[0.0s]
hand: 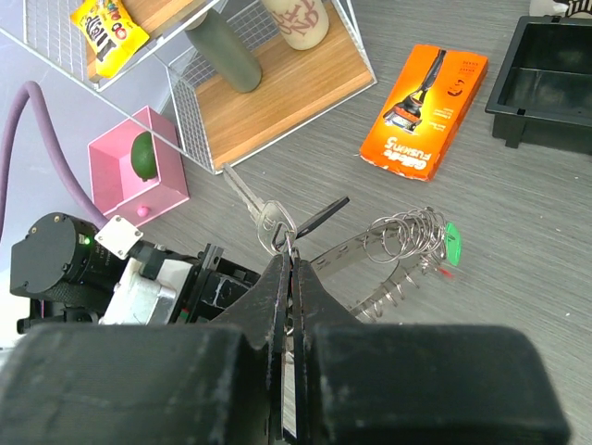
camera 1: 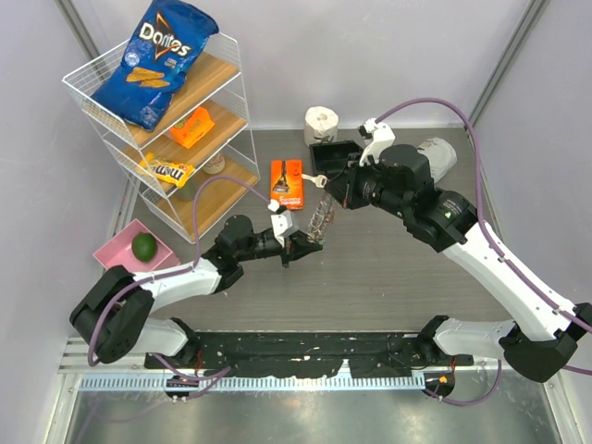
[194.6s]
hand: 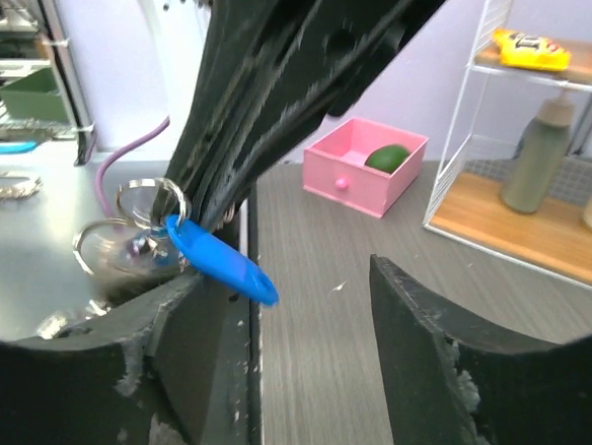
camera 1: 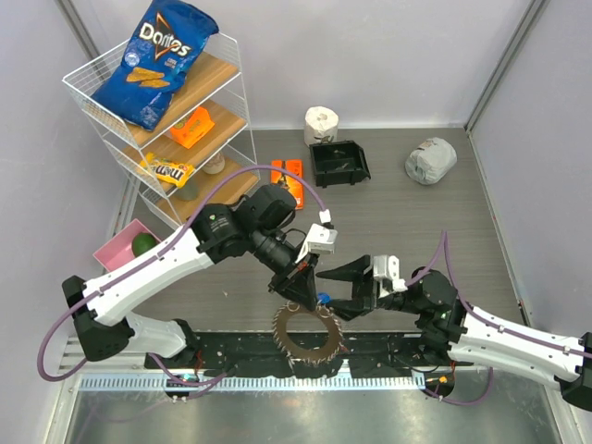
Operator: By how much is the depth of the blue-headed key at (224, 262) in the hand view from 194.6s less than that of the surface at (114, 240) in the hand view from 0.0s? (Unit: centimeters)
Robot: 8.1 cm
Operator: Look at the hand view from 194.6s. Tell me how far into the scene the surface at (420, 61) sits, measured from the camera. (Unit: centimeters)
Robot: Approximately 69.5 cm
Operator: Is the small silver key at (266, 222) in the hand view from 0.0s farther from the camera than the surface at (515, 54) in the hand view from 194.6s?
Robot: No
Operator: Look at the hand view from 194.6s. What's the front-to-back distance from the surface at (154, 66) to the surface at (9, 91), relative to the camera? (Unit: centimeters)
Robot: Approximately 16.5 cm
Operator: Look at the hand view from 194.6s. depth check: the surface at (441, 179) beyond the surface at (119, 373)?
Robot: Yes
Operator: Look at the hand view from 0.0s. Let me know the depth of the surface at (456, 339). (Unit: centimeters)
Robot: Approximately 3.4 cm
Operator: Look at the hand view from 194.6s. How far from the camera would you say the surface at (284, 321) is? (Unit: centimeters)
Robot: Approximately 45.1 cm
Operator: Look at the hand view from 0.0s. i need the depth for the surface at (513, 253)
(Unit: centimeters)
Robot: Approximately 41.0 cm
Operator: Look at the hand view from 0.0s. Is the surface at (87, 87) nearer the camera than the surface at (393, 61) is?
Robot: Yes
